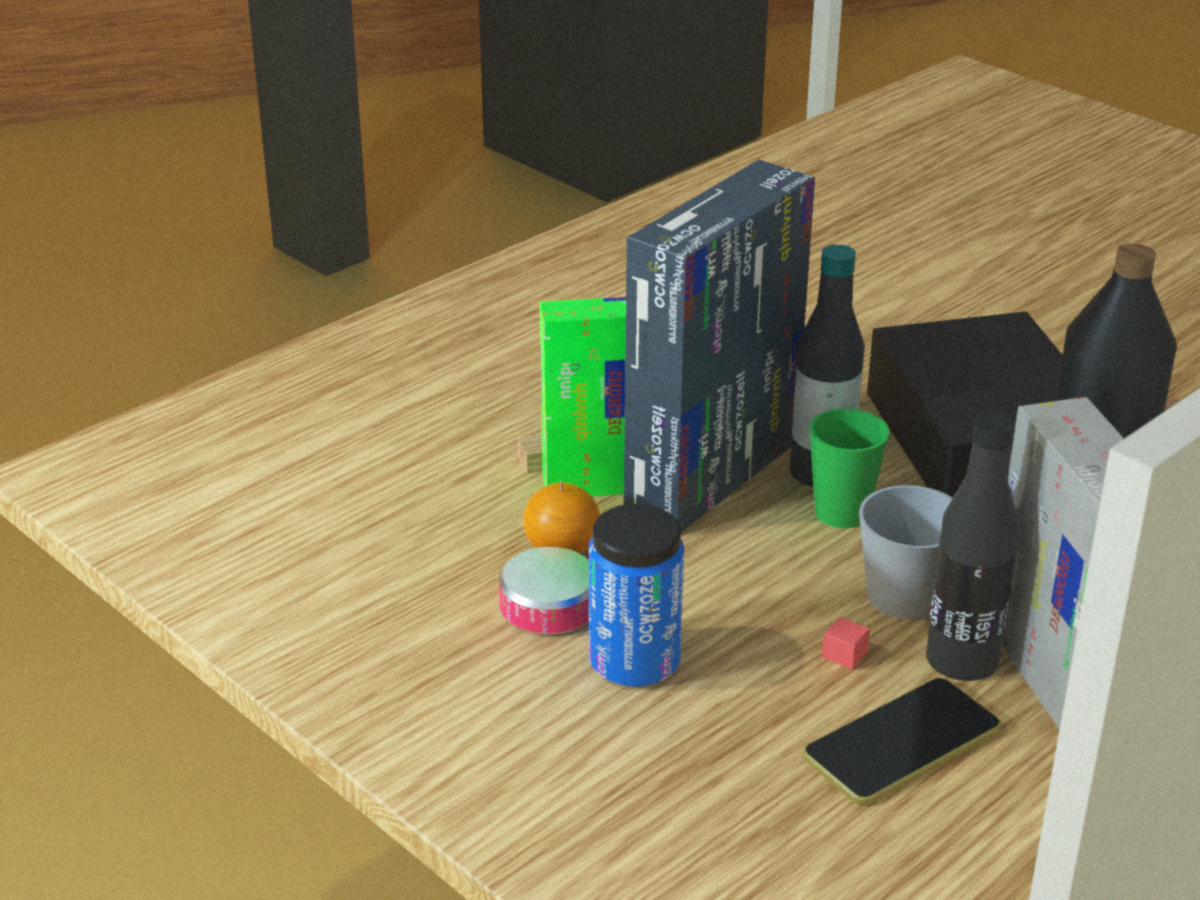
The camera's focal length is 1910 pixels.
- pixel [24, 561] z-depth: 285 centimetres
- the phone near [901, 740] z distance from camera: 148 centimetres
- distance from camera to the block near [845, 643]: 155 centimetres
